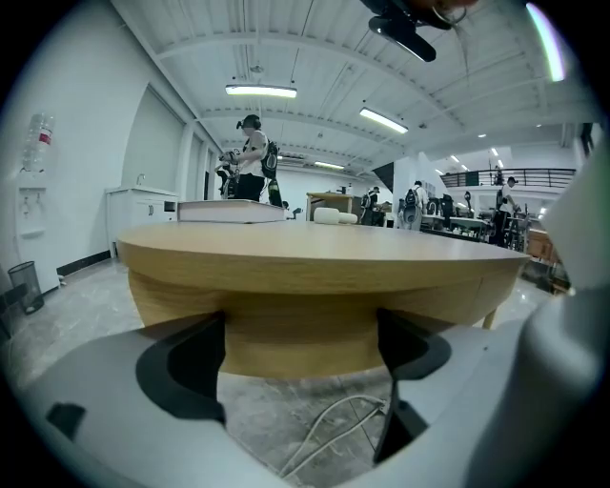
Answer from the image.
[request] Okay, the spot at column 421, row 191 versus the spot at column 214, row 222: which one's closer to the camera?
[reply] The spot at column 214, row 222.
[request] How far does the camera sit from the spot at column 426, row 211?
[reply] 2.91 m.
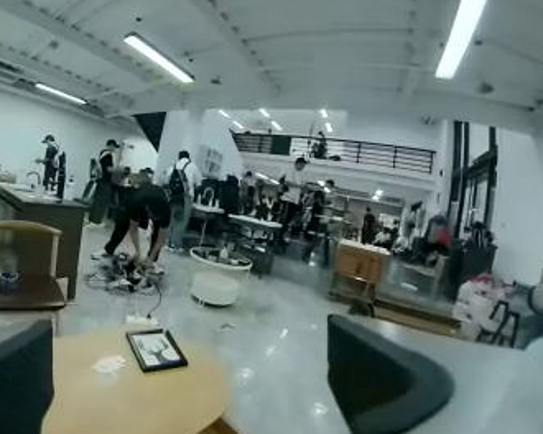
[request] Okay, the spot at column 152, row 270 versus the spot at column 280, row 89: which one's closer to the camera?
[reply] The spot at column 152, row 270.
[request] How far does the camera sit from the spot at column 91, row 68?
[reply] 3.14 m.
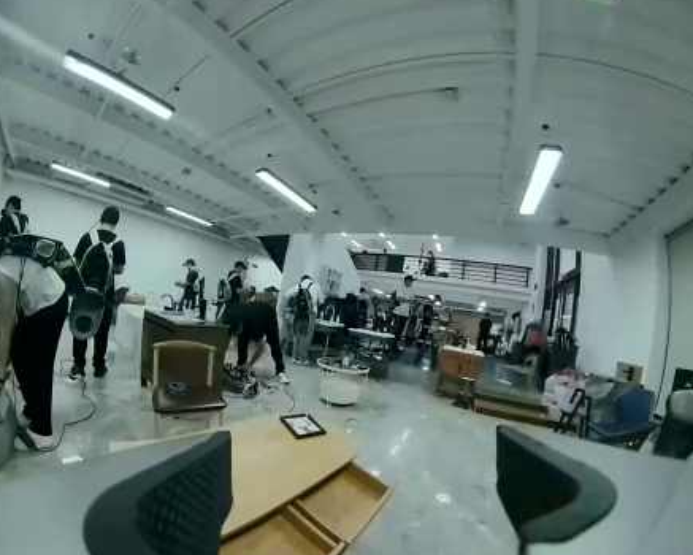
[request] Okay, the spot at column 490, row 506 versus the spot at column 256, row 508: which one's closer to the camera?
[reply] The spot at column 256, row 508.
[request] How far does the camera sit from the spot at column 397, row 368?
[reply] 3.86 m.
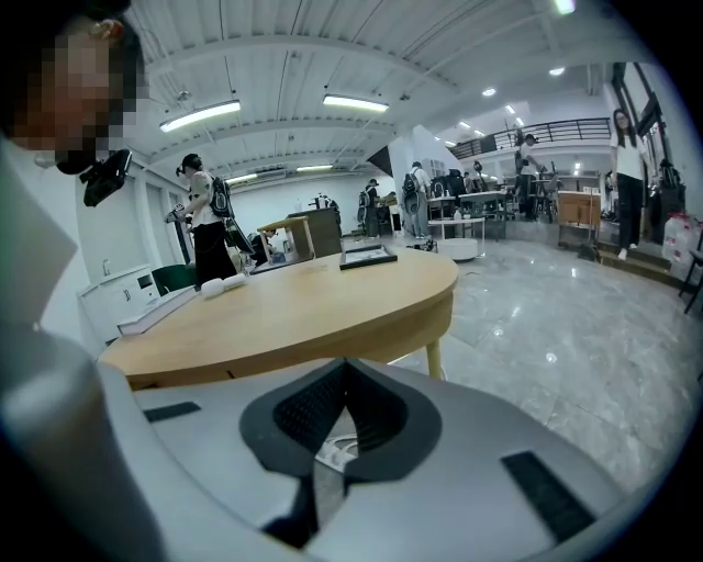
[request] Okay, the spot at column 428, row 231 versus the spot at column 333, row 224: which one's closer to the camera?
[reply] The spot at column 333, row 224.
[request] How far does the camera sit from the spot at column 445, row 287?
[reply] 0.24 m.
